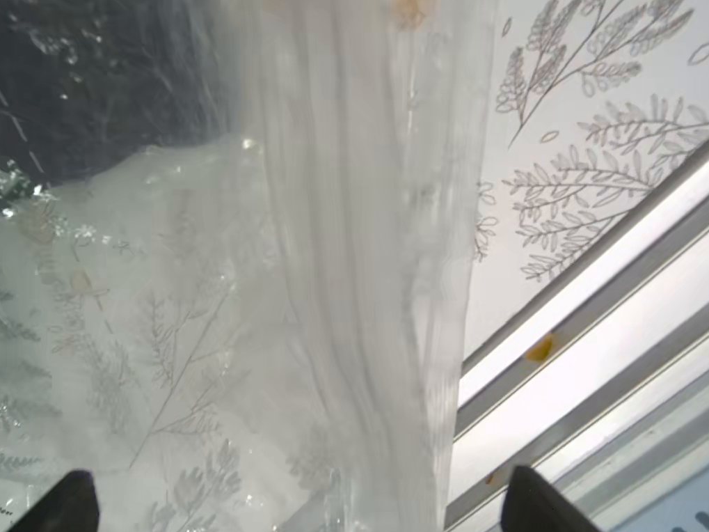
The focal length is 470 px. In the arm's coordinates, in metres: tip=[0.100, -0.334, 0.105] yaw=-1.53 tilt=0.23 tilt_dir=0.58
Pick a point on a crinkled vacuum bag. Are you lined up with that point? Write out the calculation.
Crinkled vacuum bag: pixel (51, 98)
Going straight down, the gripper lands at: (319, 296)
Gap right in the image ~ -0.102 m
Gap up in the image ~ 0.070 m
Image right, in the arm's axes = (cos(yaw), sin(yaw)) = (cos(-1.53), sin(-1.53)) = (0.041, -0.999)
Image up, in the arm's axes = (-sin(yaw), cos(yaw)) = (0.999, 0.041)
Move = gap right * image right + gap up * image up = -0.102 * (0.041, -0.999) + 0.070 * (0.999, 0.041) = (0.066, 0.105) m
Target = tip + move = (0.100, -0.334) + (0.066, 0.105) = (0.166, -0.229) m
Distance to move = sqrt(0.066**2 + 0.105**2) = 0.124 m
Lined up (within 0.02 m)? 0.124 >= 0.02, so no
